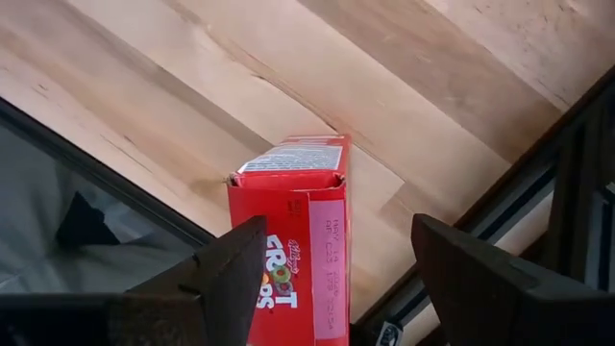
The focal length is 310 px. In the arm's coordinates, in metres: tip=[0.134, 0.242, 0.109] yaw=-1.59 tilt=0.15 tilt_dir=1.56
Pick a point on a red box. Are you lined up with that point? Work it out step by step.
Red box: at (295, 231)
Where the gripper would land: (343, 226)
Error right in the image ≈ -0.017 m
Error up in the image ≈ -0.001 m
Image right, in the arm's axes = (cos(yaw), sin(yaw)) = (cos(-1.59), sin(-1.59)) = (-0.019, -1.000)
Image up, in the arm's axes = (-sin(yaw), cos(yaw)) = (1.000, -0.019)
Move = error right × image right + error up × image up = -0.017 × (-0.019, -1.000) + (-0.001) × (1.000, -0.019) = (-0.001, 0.017) m
New position = tip + move = (0.134, 0.242) + (-0.001, 0.017) = (0.133, 0.259) m
Length of the move = √((-0.001)² + 0.017²) = 0.017 m
Lined up (within 0.02 m)? 0.017 < 0.02, so yes
